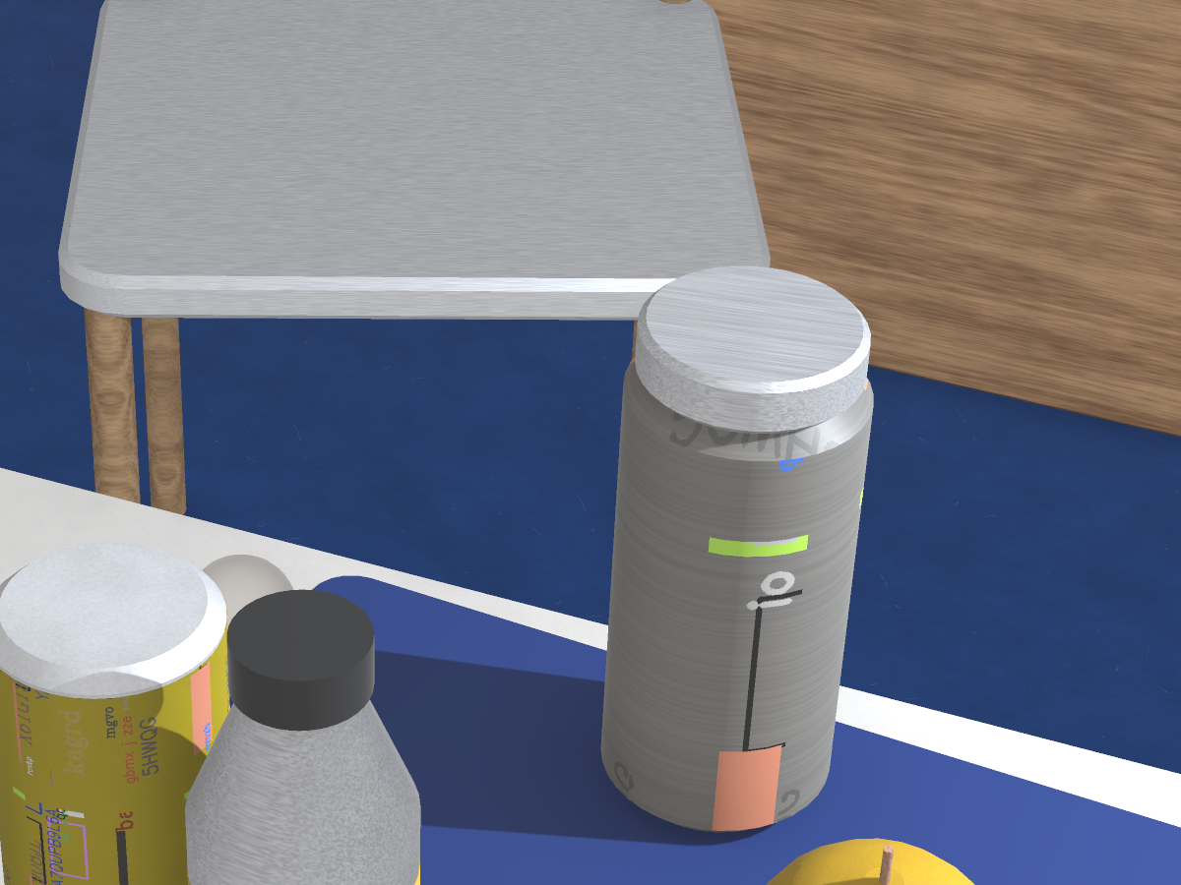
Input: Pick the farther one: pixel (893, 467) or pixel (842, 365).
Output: pixel (893, 467)
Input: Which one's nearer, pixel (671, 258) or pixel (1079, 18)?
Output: pixel (671, 258)
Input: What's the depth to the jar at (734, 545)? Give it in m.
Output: 0.72 metres
